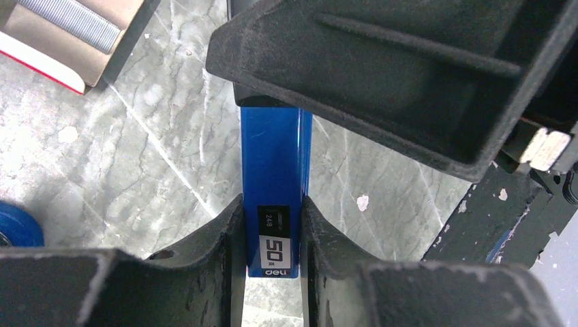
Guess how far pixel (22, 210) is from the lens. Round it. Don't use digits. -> thirteen centimetres
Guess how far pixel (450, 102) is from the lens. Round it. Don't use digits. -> seven centimetres
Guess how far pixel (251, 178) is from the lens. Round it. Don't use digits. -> eleven centimetres
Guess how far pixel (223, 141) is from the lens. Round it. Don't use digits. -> fifteen centimetres
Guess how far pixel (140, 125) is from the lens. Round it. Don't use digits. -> fourteen centimetres
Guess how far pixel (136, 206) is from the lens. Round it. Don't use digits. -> fourteen centimetres
